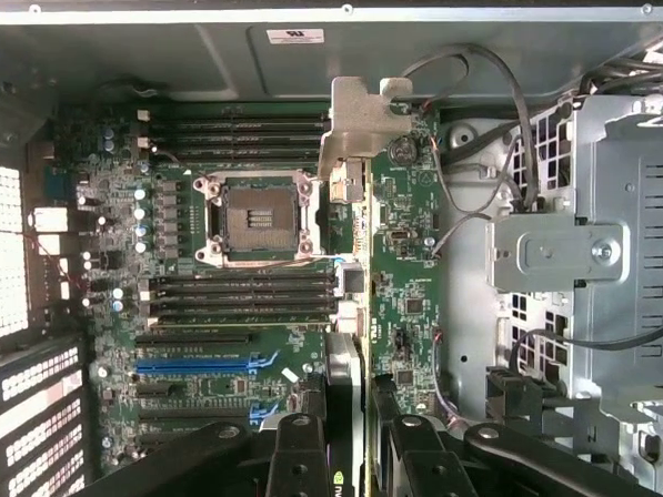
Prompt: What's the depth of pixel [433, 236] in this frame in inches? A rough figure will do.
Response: 14 inches

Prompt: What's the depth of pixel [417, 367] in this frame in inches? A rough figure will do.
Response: 14 inches

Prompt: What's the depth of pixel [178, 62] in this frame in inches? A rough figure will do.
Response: 11 inches

